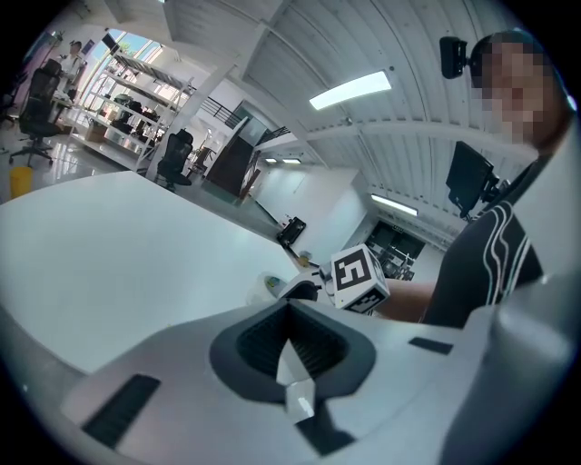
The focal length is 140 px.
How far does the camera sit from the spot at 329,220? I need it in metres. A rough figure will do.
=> about 3.41 metres
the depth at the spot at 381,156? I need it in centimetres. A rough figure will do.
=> about 221 centimetres
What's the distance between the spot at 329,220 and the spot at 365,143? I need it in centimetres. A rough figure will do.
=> about 194 centimetres
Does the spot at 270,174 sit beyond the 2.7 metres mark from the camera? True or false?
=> true
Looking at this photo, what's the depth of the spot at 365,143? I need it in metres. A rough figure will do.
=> about 2.15 metres
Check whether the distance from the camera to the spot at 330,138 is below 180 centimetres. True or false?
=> false
